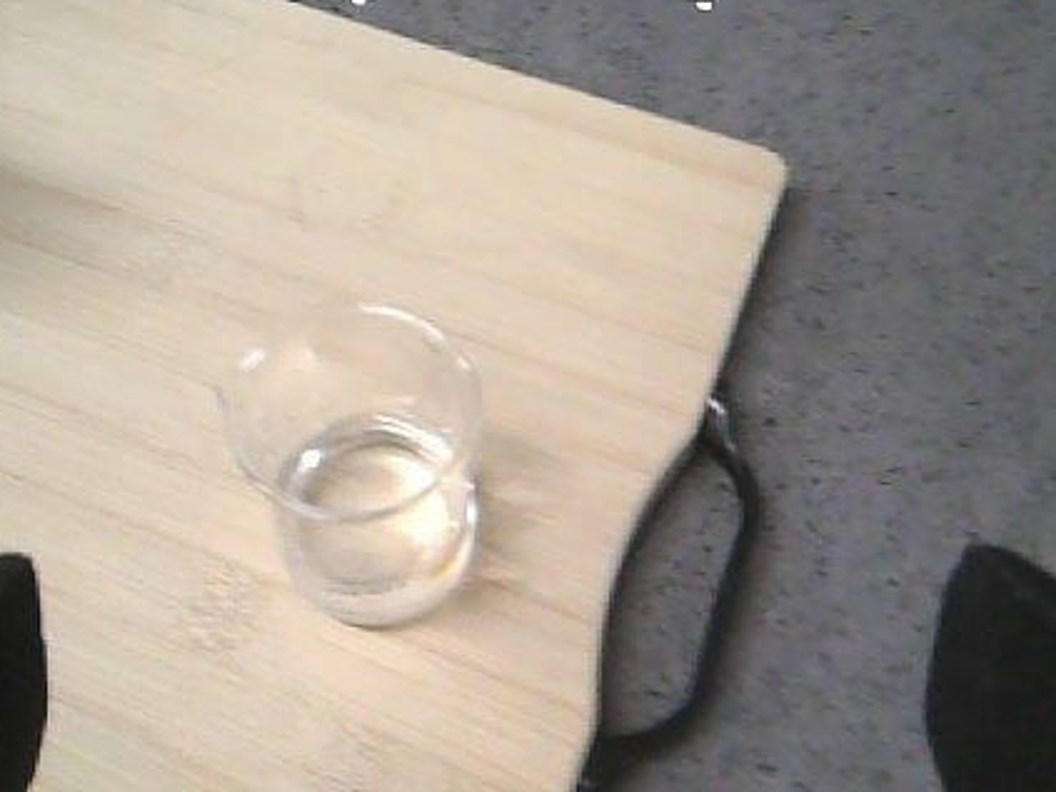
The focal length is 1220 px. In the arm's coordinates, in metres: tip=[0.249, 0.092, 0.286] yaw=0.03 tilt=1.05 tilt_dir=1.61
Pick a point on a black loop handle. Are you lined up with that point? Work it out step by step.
Black loop handle: pixel (615, 750)
Spot straight below the gripper: below the image
Offset right in the image ≈ 0.019 m
Offset up in the image ≈ 0.042 m
Image right, in the arm's axes = (cos(yaw), sin(yaw)) = (cos(0.03), sin(0.03)) = (1.000, 0.030)
Image up, in the arm's axes = (-sin(yaw), cos(yaw)) = (-0.030, 1.000)
Move = offset right × image right + offset up × image up = 0.019 × (1.000, 0.030) + 0.042 × (-0.030, 1.000) = (0.018, 0.043) m
New position = tip + move = (0.249, 0.092) + (0.018, 0.043) = (0.267, 0.135) m
Distance to move = √(0.018² + 0.043²) = 0.047 m
Lined up (within 0.02 m)? 0.047 ≥ 0.02, so no
